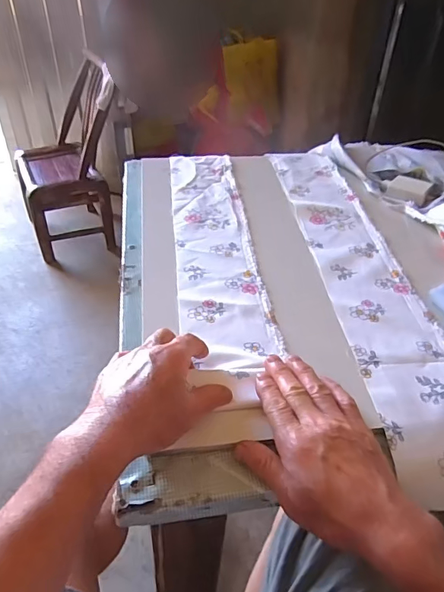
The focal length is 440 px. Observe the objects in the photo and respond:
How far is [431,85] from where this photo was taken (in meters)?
1.969

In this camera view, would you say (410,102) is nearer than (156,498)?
No

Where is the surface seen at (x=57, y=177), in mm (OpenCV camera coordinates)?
(-587, -421, 1574)

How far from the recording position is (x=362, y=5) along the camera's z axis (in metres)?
1.660

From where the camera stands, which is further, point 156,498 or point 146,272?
point 146,272

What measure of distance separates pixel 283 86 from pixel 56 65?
3.324ft

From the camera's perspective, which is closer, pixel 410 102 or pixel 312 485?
pixel 312 485

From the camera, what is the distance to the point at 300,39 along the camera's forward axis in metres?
1.893

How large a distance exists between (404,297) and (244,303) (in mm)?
198

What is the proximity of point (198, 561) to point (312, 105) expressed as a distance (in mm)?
1917

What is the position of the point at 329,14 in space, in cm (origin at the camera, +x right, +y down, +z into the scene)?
(40.6, -106.3, 166.6)

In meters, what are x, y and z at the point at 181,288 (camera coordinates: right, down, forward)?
(-0.049, -0.009, 0.531)

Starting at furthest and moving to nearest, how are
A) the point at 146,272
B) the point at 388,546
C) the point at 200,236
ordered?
1. the point at 200,236
2. the point at 146,272
3. the point at 388,546

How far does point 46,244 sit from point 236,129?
1.029 meters

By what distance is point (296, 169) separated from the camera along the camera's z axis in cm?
80.5

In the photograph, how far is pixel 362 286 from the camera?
0.551 m

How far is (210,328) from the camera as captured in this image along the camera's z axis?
48.5 cm

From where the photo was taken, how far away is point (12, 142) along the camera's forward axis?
2.018 meters

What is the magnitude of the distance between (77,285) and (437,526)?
141.3 centimetres

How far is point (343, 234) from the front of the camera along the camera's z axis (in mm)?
648

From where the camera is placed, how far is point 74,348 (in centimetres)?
135.4

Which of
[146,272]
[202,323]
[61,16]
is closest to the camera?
[202,323]

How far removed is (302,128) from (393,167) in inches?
55.52
